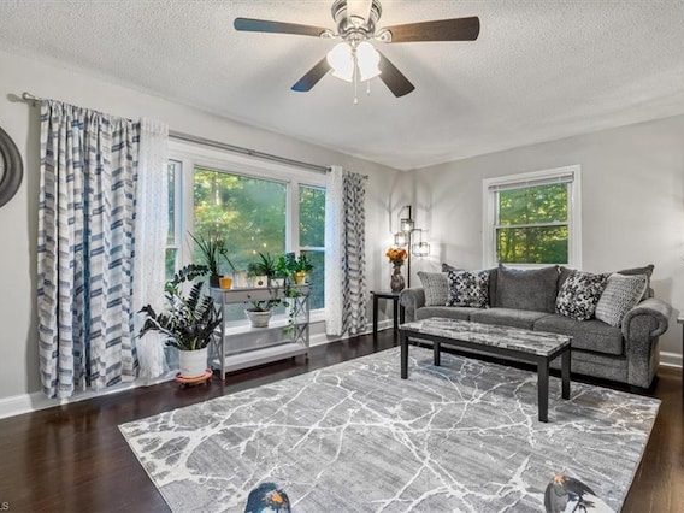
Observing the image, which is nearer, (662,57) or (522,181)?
(662,57)

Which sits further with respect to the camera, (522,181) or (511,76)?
(522,181)

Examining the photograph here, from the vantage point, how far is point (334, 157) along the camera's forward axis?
4765 millimetres

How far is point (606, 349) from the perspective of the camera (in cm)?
300

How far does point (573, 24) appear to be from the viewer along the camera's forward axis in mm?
2120

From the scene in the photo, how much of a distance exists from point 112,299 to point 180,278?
1.75 ft

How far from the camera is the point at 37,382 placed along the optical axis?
103 inches

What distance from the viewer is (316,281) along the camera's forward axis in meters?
4.66

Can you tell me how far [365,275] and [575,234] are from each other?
2.63m

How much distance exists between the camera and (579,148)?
4103 mm

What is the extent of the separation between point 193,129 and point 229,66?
0.98 m

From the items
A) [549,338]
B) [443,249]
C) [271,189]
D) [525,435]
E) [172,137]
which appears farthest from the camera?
[443,249]

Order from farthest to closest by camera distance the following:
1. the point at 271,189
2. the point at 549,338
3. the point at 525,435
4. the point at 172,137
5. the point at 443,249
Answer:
the point at 443,249 → the point at 271,189 → the point at 172,137 → the point at 549,338 → the point at 525,435

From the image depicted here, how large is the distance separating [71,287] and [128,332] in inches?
21.8

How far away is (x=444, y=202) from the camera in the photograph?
17.4 ft

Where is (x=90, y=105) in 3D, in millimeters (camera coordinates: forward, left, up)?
(2823, 2007, 1209)

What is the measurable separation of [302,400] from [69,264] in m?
1.99

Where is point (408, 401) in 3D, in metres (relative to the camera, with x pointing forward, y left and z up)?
(2.68, -0.51, -1.10)

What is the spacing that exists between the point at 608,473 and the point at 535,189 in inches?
140

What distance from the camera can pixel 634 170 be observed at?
12.3 ft

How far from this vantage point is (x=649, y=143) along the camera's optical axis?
12.0 ft

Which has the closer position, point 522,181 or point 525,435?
point 525,435

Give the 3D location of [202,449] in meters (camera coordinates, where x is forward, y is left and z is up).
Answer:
(2.04, 0.80, -1.11)
